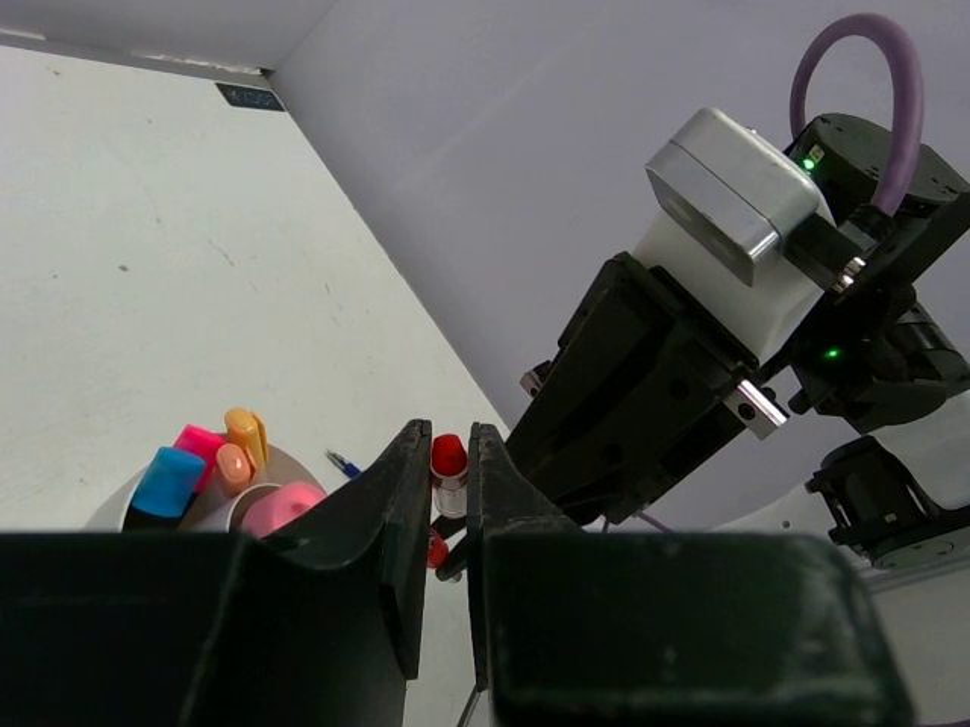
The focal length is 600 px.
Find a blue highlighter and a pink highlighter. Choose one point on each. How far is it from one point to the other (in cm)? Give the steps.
Blue highlighter: at (170, 480), depth ≈ 30.9 cm
Pink highlighter: at (294, 499), depth ≈ 30.6 cm
Offset across the image ≈ 6.7 cm
Depth offset = 30.9 - 30.6 = 0.3 cm
Straight-line distance = sqrt(offset across the image^2 + depth offset^2) = sqrt(6.7^2 + 0.3^2) = 6.7 cm
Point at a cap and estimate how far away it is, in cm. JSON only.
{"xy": [446, 447], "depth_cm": 13.5}
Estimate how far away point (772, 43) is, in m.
0.651
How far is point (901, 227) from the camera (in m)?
0.215
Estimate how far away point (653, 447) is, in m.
0.201
